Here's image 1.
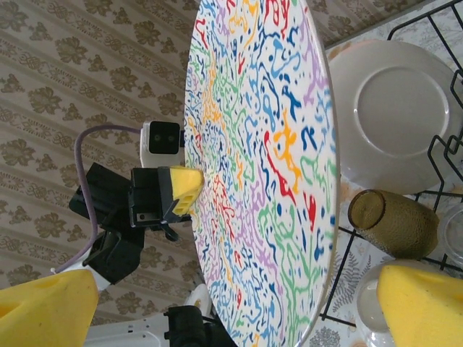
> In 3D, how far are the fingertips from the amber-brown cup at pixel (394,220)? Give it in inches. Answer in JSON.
{"value_in": 10.3}
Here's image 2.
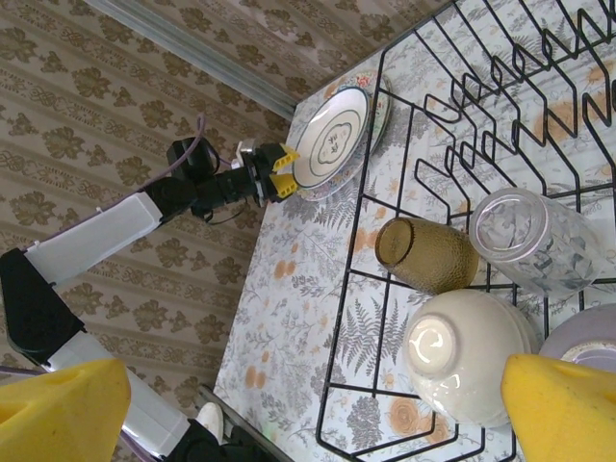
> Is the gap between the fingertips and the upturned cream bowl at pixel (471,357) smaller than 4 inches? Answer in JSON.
{"value": false}
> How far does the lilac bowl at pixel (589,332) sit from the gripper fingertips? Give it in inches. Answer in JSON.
{"value_in": 8.2}
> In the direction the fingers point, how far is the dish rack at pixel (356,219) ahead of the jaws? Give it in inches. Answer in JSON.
{"value_in": 11.5}
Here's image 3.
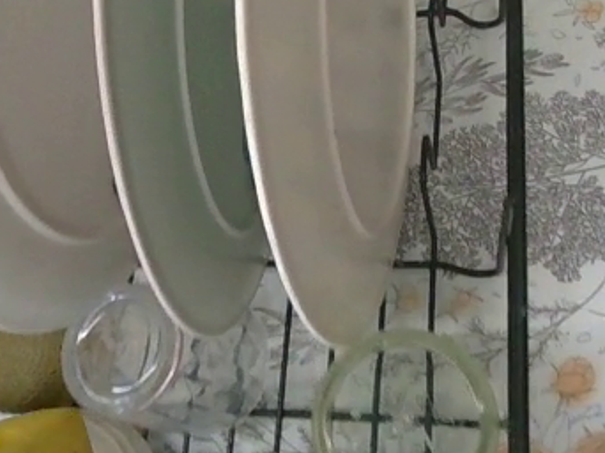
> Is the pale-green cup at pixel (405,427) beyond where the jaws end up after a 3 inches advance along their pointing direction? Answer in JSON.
{"value": true}
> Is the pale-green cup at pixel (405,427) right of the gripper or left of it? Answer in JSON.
{"value": "right"}
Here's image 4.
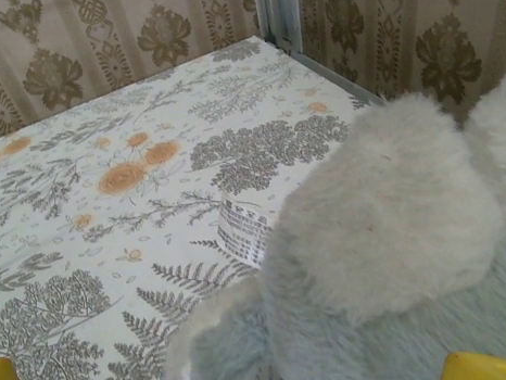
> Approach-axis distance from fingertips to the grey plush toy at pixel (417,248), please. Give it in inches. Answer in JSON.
{"value_in": 1.2}
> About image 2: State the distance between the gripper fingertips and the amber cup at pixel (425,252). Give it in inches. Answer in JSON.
{"value_in": 10.3}
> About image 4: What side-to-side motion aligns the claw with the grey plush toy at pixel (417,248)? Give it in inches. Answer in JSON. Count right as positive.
{"right_in": 2.0}
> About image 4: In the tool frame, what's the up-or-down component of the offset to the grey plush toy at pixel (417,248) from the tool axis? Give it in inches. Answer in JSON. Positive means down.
{"down_in": -0.6}
